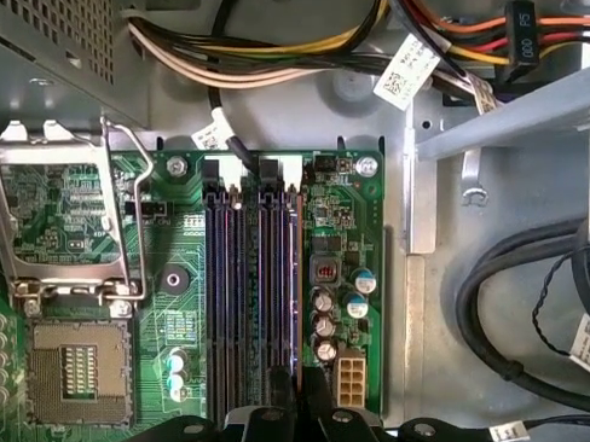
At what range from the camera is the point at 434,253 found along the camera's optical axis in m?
0.200

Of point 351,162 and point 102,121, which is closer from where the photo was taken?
point 102,121

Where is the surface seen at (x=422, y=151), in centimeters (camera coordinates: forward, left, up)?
(17.7, -4.6, 2.5)

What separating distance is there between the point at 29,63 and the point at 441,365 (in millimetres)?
183

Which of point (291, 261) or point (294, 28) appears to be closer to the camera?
point (291, 261)

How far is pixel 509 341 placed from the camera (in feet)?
0.665

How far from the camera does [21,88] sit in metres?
0.119

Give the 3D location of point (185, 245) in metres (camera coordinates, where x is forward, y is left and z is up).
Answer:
(0.182, 0.042, -0.010)

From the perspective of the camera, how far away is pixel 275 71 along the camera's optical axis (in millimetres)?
186

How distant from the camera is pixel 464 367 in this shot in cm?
20.2

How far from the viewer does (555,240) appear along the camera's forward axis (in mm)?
191

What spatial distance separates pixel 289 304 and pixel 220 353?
3.4cm

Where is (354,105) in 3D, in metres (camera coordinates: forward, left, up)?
(0.194, -0.024, 0.046)

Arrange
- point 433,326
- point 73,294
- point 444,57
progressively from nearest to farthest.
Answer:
point 444,57, point 73,294, point 433,326

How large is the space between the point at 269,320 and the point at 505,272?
0.337 feet

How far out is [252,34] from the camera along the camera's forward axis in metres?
0.190

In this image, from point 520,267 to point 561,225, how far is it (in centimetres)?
2.4

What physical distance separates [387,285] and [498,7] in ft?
0.352

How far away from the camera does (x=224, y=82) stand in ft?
0.588

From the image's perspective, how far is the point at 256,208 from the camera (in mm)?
175

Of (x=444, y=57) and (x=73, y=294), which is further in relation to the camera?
(x=73, y=294)

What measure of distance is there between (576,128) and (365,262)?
3.16 inches

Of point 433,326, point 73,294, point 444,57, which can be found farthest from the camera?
point 433,326
